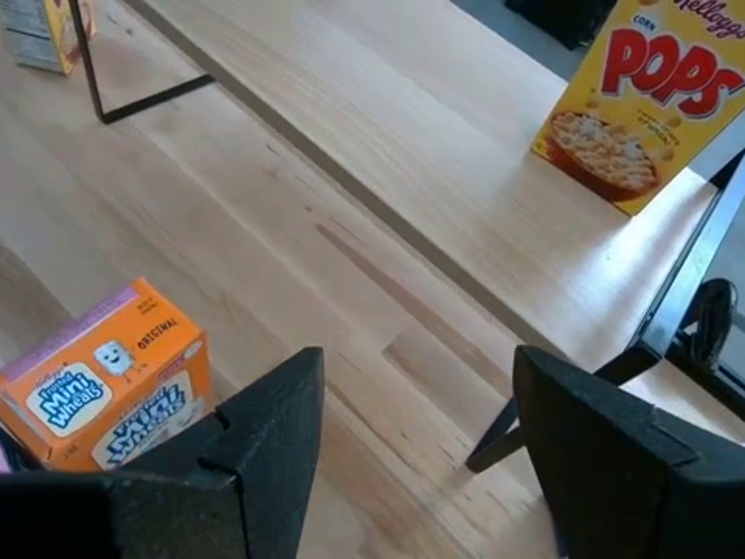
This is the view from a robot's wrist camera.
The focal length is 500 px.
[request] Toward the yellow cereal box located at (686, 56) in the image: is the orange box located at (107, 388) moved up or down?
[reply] up
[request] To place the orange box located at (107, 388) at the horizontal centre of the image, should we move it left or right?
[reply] right
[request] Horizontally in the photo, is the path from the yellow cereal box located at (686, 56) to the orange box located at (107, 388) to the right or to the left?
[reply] left
